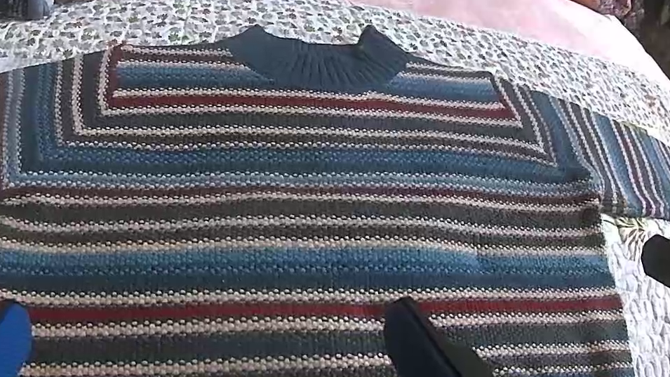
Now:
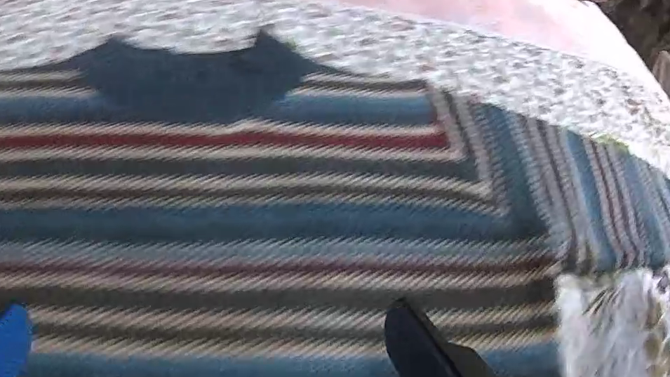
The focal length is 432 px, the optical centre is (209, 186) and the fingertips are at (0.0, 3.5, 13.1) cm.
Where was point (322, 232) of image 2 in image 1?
[434, 169]
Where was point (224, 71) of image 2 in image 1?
[345, 57]
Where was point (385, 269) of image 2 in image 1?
[481, 196]
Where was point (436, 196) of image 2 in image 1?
[508, 150]
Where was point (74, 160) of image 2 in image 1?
[244, 114]
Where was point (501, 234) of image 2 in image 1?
[556, 178]
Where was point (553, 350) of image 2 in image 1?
[604, 262]
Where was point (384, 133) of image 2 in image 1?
[466, 106]
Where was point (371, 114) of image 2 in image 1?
[454, 93]
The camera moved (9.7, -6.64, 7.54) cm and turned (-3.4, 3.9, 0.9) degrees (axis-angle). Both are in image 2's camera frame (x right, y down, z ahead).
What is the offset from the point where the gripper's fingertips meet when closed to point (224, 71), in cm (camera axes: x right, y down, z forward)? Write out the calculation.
In image 1: (345, 57)
Lens distortion: too large to triangulate
Depth by eye ≈ 34.1 cm
Right of the camera ≈ 1.2 cm
Down from the camera ≈ -9.3 cm
Offset = (right, down, depth) - fingertips = (1.2, -9.3, 34.1) - (0.0, 3.5, 13.1) = (1.2, -12.8, 21.0) cm
Would closing now pinch that exact spot? no
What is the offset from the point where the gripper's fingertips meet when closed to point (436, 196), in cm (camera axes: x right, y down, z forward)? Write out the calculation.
In image 1: (508, 150)
Lens distortion: too large to triangulate
Depth by eye ≈ 28.2 cm
Right of the camera ≈ 16.5 cm
Down from the camera ≈ 0.7 cm
Offset = (right, down, depth) - fingertips = (16.5, 0.7, 28.2) - (0.0, 3.5, 13.1) = (16.5, -2.8, 15.1) cm
Would closing now pinch that exact spot? no
